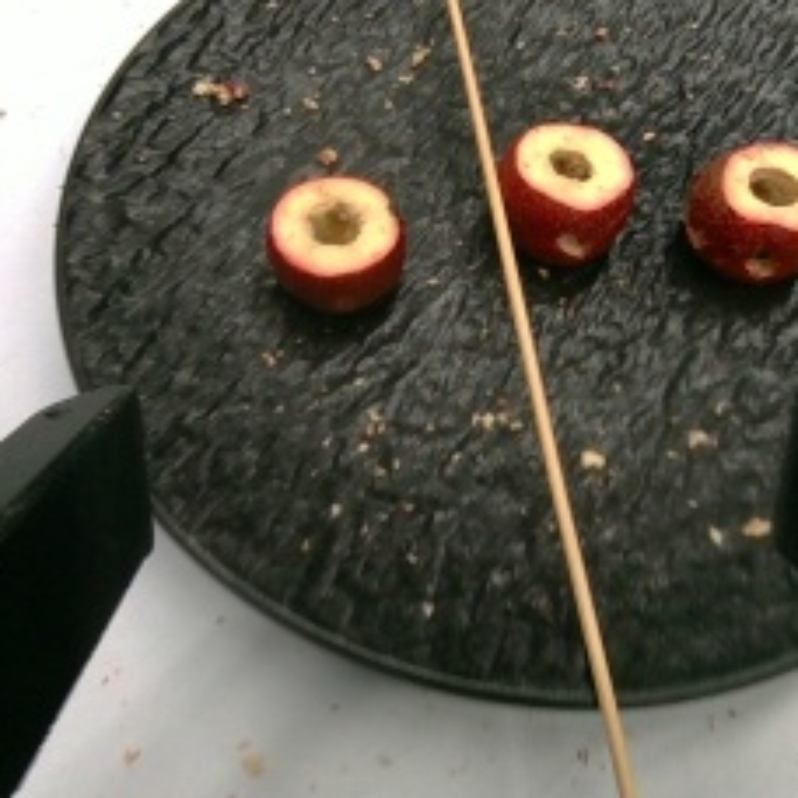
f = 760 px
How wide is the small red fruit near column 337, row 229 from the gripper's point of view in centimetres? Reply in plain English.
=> To fit around the small red fruit near column 337, row 229, the fingers should spread 2.8 cm.
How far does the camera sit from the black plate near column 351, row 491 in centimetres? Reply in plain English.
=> In camera coordinates, the black plate near column 351, row 491 has a depth of 14.7 cm.
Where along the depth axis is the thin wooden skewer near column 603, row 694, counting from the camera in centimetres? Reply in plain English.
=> The thin wooden skewer near column 603, row 694 lies at roughly 12.2 cm from the camera.
